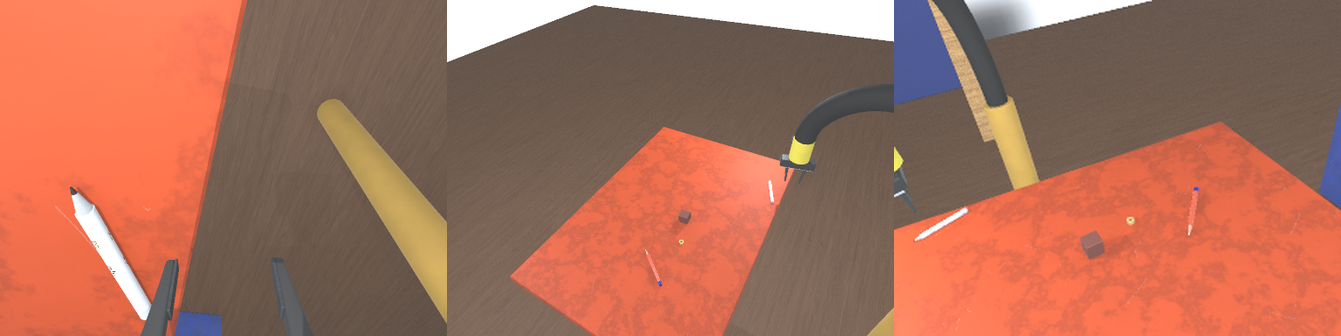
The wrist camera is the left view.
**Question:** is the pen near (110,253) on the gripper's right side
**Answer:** No

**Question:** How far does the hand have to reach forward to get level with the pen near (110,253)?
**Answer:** Estimated 0.024 m.

